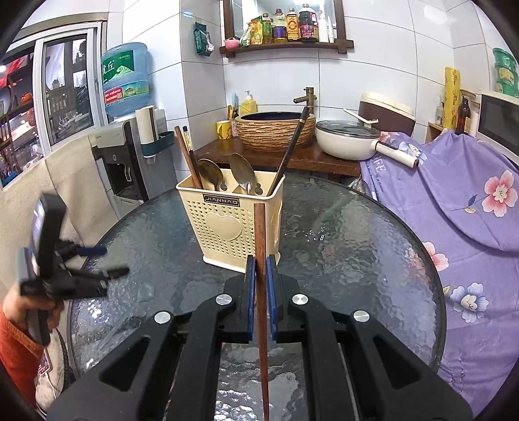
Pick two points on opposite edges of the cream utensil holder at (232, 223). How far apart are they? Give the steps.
Physical span ≈ 16.4 cm
Opposite edges: (225, 268), (231, 171)
Span in pixels = sqrt((231 - 225)^2 + (268 - 171)^2) = 97 px
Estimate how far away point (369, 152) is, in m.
0.667
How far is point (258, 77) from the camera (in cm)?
101.8
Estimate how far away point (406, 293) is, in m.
0.248
